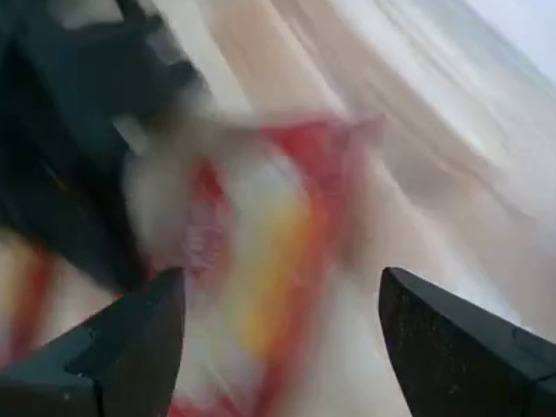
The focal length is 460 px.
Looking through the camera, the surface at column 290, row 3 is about 28 centimeters away.
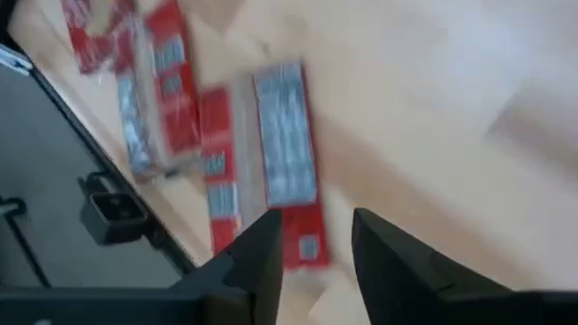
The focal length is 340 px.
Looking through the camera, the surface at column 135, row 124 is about 35 centimeters away.
